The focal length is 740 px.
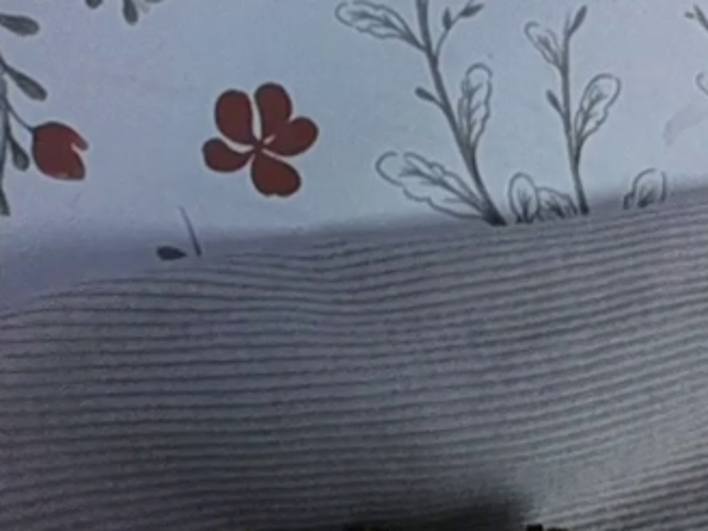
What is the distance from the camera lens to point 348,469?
91 mm

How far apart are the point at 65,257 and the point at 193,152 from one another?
25mm

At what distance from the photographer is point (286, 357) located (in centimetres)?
9.2

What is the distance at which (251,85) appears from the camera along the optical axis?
0.107 meters

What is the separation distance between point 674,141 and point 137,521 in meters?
0.097

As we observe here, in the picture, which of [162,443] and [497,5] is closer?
[162,443]

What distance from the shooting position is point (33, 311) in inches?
3.38

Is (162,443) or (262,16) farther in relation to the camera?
(262,16)

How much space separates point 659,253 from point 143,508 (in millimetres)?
78

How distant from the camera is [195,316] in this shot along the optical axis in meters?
0.091

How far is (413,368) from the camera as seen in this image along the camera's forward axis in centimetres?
9.4

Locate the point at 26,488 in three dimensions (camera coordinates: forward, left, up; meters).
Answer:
(0.079, 0.039, -0.027)

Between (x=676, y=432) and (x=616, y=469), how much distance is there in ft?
0.033

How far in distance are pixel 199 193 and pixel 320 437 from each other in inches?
1.56

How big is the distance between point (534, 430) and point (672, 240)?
0.035m

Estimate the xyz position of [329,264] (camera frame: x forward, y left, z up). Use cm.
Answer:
(9.9, 0.3, 0.0)

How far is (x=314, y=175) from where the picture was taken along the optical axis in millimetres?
107

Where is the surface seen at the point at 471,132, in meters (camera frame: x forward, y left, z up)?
(0.109, -0.018, 0.020)

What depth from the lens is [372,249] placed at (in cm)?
10.1

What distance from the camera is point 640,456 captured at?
0.095 meters
